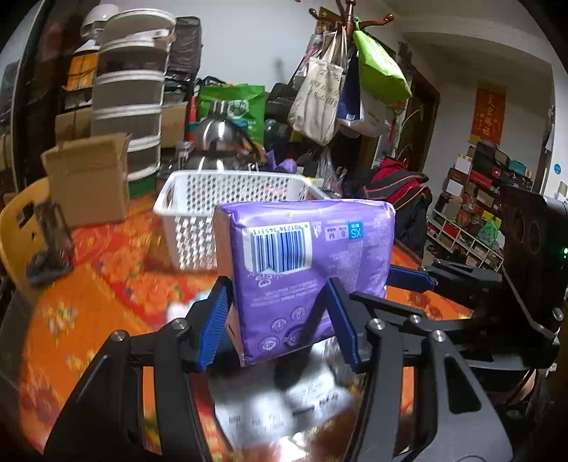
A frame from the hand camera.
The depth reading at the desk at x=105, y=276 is 28.5cm.
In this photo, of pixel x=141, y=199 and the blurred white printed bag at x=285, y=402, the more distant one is pixel x=141, y=199.
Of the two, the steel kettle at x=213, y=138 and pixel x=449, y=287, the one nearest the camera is pixel x=449, y=287.
